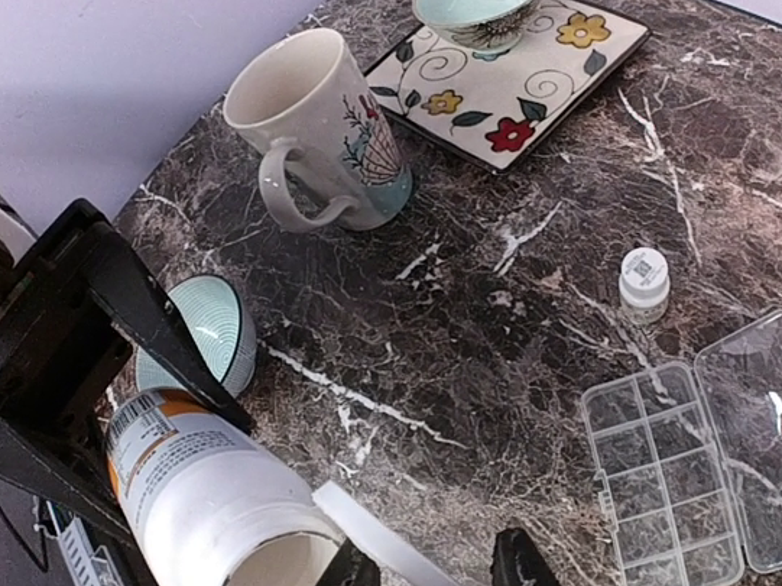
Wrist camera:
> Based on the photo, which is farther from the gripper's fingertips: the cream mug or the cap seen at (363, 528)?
the cream mug
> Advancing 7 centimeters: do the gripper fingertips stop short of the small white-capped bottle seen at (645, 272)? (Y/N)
Y
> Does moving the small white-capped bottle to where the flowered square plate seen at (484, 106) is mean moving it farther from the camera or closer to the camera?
farther
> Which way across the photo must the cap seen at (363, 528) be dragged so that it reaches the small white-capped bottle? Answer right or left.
right
